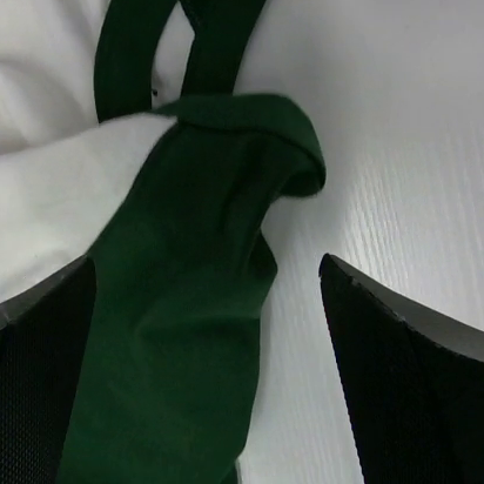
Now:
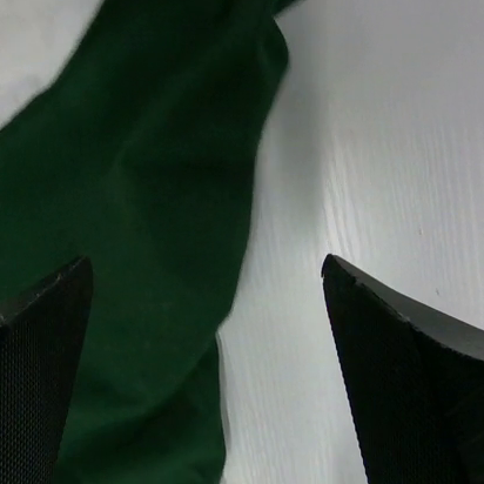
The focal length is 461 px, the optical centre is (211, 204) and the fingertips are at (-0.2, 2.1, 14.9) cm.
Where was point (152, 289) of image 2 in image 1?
[173, 424]
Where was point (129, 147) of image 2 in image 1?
[146, 323]
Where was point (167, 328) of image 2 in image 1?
[188, 457]
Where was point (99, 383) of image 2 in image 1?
out of view
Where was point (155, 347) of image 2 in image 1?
[178, 471]
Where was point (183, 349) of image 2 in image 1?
[204, 475]
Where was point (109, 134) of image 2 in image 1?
[131, 299]
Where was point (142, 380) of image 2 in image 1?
out of view
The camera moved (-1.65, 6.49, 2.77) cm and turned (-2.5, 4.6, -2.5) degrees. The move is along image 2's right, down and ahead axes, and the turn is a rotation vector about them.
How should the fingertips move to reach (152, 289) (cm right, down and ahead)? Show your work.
In image 1: (173, 424)
Lens distortion: small
Without the rotation = (173, 424) rotated by (2.5, -4.6, 2.5) degrees = (127, 399)
Shift in y = 399 - 289 = 110 px
Pixels from centre = 399 - 204 = 195 px
Depth = (focal length * move down - pixels from centre * move ahead) / shift = (461 * 6.49 - 195 * 2.77) / 110 = (2991.89 - 540.15) / 110 = 2451.74 / 110 = 22.3 cm
Right of the camera = (x - centre x) * depth / focal length = (152 - 211) * 22.3 / 461 = -2.9 cm
Down from the camera = (y - centre y) * depth / focal length = (289 - 204) * 22.3 / 461 = 4.1 cm
From the fingertips = (right, down, depth) - fingertips = (-2.9, 4.1, 22.3) - (-0.2, 2.1, 14.9) = (-2.7, 2.0, 7.4) cm
Between the fingers? no
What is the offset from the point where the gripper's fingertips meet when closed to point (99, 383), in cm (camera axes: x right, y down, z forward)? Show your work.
In image 1: out of view, so can't triangulate
Depth ~ 22.7 cm
Right of the camera = (x - centre x) * depth / focal length = (99 - 211) * 22.7 / 461 = -5.5 cm
Down from the camera = (y - centre y) * depth / focal length = (383 - 204) * 22.7 / 461 = 8.8 cm
From the fingertips = (right, down, depth) - fingertips = (-5.5, 8.8, 22.7) - (-0.2, 2.1, 14.9) = (-5.3, 6.7, 7.8) cm
Between the fingers? no
